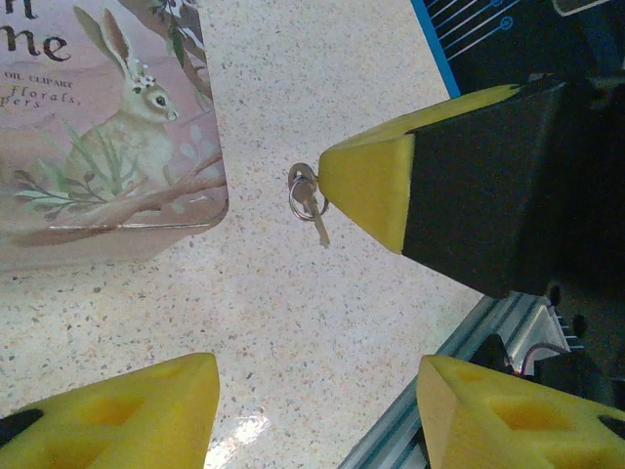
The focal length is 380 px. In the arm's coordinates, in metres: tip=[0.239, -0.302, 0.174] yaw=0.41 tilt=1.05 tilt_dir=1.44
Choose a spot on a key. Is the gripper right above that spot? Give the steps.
Key: pixel (305, 188)
Where the gripper would land: (123, 374)
Error right in the picture ~ 0.009 m
Error up in the picture ~ 0.060 m
Picture right, in the arm's axes = (cos(yaw), sin(yaw)) = (cos(0.41), sin(0.41)) = (0.917, 0.399)
Picture up, in the arm's axes = (-sin(yaw), cos(yaw)) = (-0.399, 0.917)
Move = error right * picture right + error up * picture up = 0.009 * (0.917, 0.399) + 0.060 * (-0.399, 0.917) = (-0.016, 0.059) m
Target = tip + move = (0.239, -0.302) + (-0.016, 0.059) = (0.223, -0.243) m
Length of the move = sqrt((-0.016)**2 + 0.059**2) = 0.061 m
Lined up (within 0.02 m)? 0.061 >= 0.02, so no
